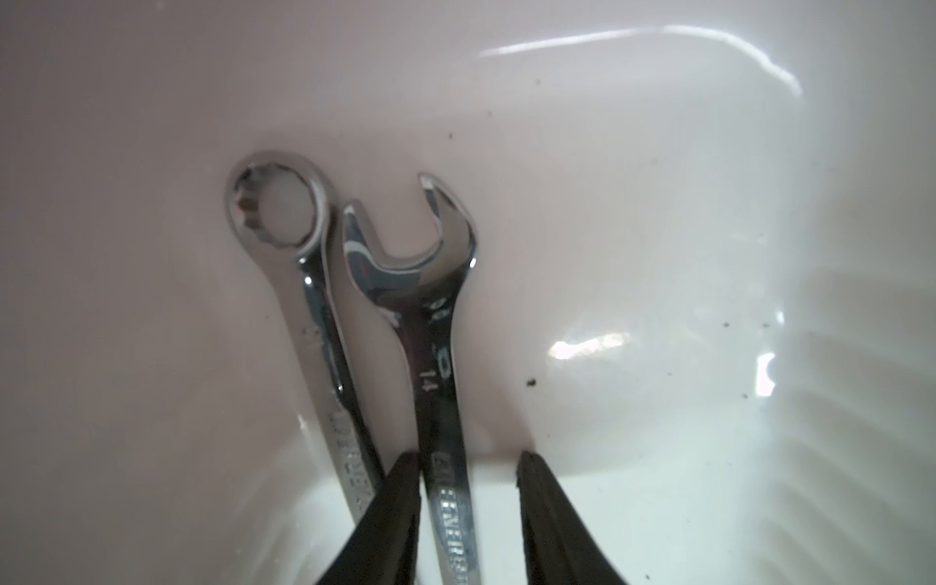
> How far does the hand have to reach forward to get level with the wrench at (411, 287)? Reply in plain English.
The approach-axis offset between the TCP and the wrench at (411, 287) is 0.7 centimeters.
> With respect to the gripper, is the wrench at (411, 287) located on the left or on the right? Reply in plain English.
Aligning the TCP with the wrench at (411, 287) requires a shift to the left.
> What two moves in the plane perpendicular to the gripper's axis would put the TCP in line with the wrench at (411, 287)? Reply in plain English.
The alignment correction needed for the wrench at (411, 287) in the gripper frame is 1.4 centimeters to the left and 5.3 centimeters up.
